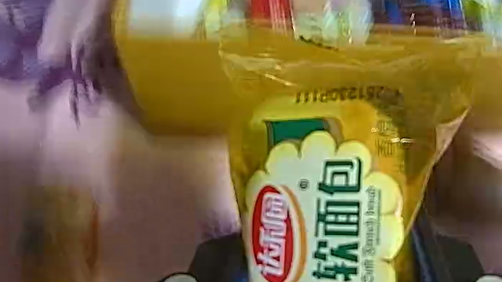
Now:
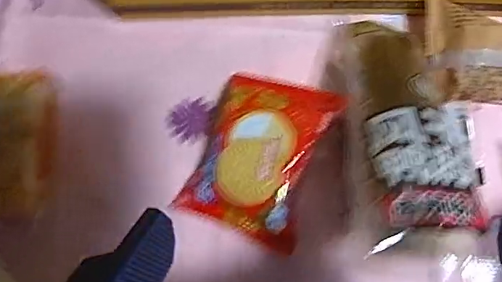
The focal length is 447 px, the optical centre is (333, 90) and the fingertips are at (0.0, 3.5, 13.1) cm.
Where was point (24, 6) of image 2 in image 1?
[64, 117]
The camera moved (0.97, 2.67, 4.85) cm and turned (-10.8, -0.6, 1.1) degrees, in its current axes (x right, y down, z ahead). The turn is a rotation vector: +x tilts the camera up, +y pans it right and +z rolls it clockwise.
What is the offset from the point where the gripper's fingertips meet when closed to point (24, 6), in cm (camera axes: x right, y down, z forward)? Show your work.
In image 1: (64, 117)
Lens distortion: too large to triangulate
Estimated depth ≈ 24.5 cm
Right of the camera ≈ -20.9 cm
Down from the camera ≈ -5.6 cm
From the fingertips = (right, down, depth) − fingertips = (-20.9, -5.6, 24.5) − (0.0, 3.5, 13.1) = (-20.9, -9.1, 11.4) cm
Between the fingers? no
